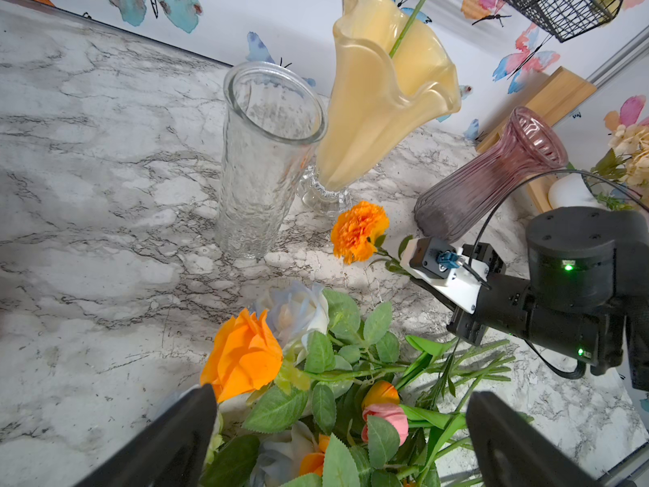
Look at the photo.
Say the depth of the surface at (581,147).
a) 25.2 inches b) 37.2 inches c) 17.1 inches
a) 25.2 inches
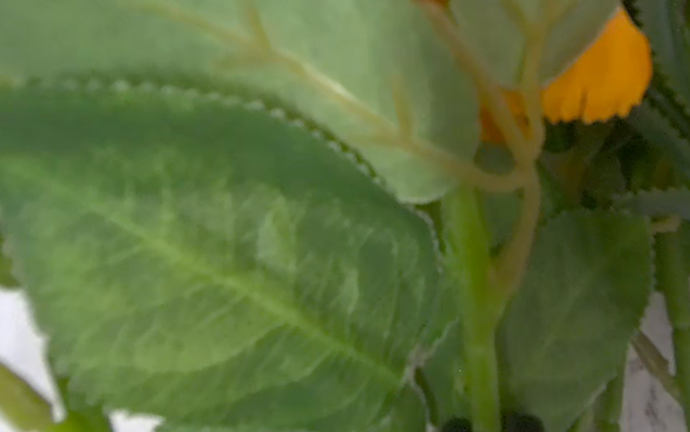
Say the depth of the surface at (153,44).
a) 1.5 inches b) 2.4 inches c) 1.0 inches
b) 2.4 inches
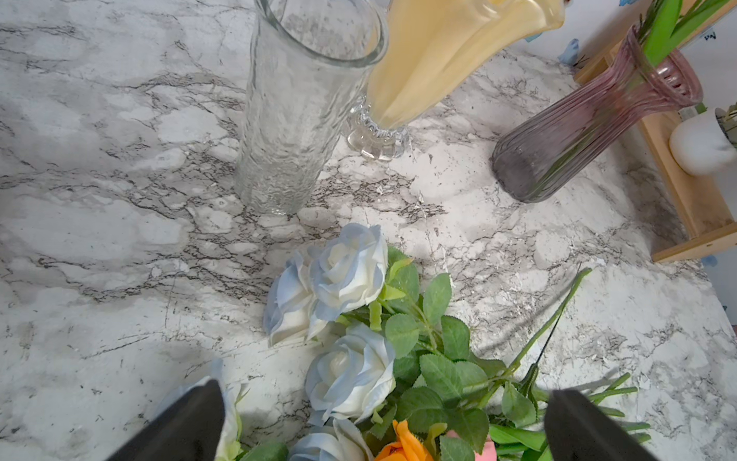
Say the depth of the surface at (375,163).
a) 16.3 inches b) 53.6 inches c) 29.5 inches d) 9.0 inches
a) 16.3 inches
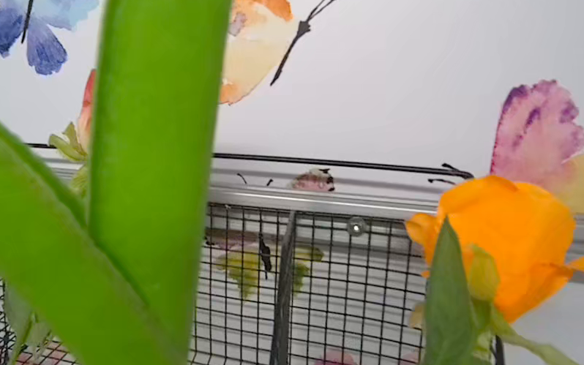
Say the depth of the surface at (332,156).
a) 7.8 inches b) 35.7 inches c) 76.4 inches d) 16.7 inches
d) 16.7 inches
